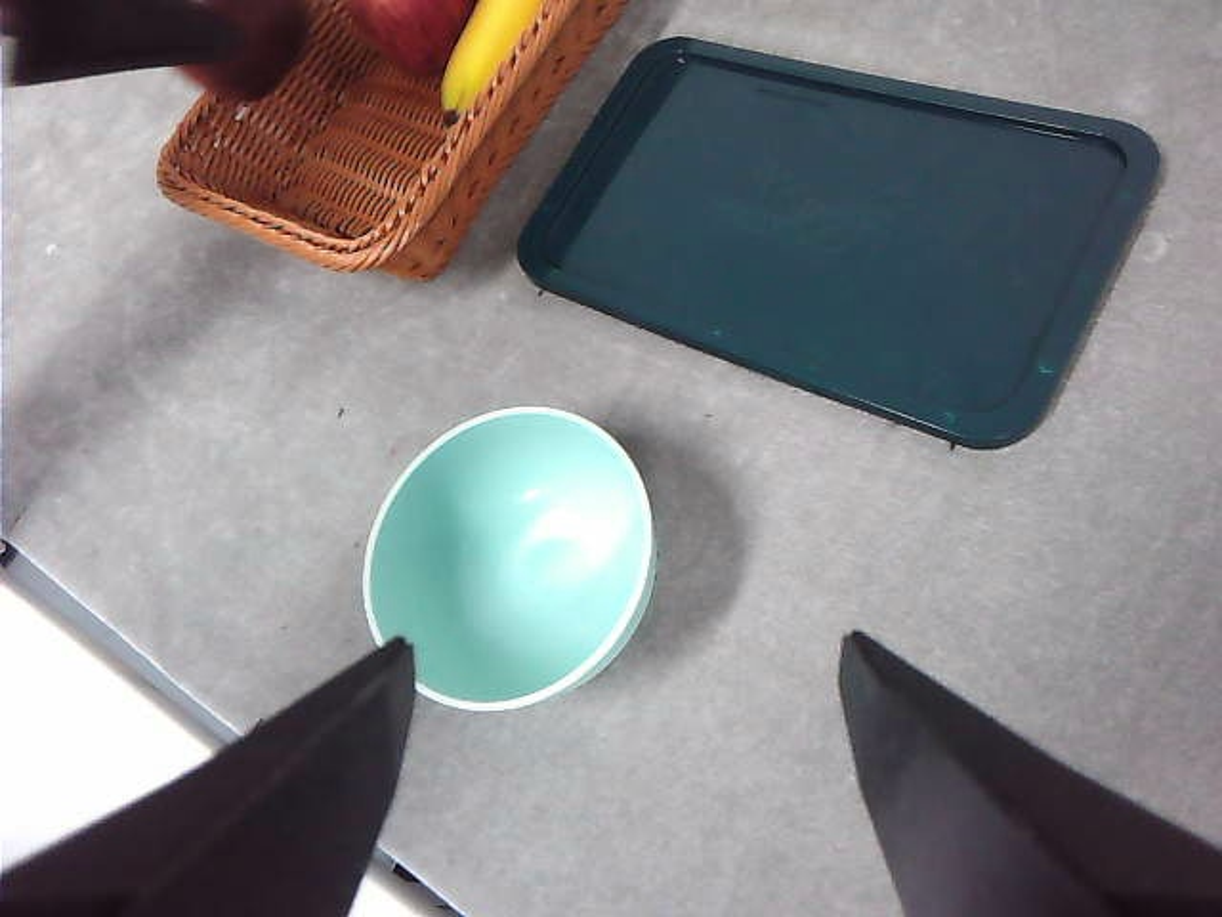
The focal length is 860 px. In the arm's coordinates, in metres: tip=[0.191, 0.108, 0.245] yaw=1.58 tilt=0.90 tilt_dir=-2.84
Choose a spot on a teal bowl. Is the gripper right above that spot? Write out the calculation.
Teal bowl: at (510, 543)
Where the gripper would land: (833, 813)
Offset right in the image ~ -0.131 m
Offset up in the image ~ 0.115 m
Image right, in the arm's axes = (cos(yaw), sin(yaw)) = (cos(1.58), sin(1.58)) = (-0.009, 1.000)
Image up, in the arm's axes = (-sin(yaw), cos(yaw)) = (-1.000, -0.009)
Move = offset right * image right + offset up * image up = -0.131 * (-0.009, 1.000) + 0.115 * (-1.000, -0.009) = (-0.114, -0.132) m
New position = tip + move = (0.191, 0.108) + (-0.114, -0.132) = (0.077, -0.024) m
Length of the move = sqrt((-0.114)**2 + (-0.132)**2) = 0.174 m
Lined up (within 0.02 m)? 0.174 >= 0.02, so no
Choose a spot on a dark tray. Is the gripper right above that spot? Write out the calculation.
Dark tray: at (892, 247)
Where the gripper would land: (833, 813)
Offset right in the image ~ 0.053 m
Offset up in the image ~ 0.234 m
Image right, in the arm's axes = (cos(yaw), sin(yaw)) = (cos(1.58), sin(1.58)) = (-0.009, 1.000)
Image up, in the arm's axes = (-sin(yaw), cos(yaw)) = (-1.000, -0.009)
Move = offset right * image right + offset up * image up = 0.053 * (-0.009, 1.000) + 0.234 * (-1.000, -0.009) = (-0.234, 0.051) m
New position = tip + move = (0.191, 0.108) + (-0.234, 0.051) = (-0.043, 0.159) m
Length of the move = sqrt((-0.234)**2 + 0.051**2) = 0.239 m
Lined up (within 0.02 m)? 0.239 >= 0.02, so no
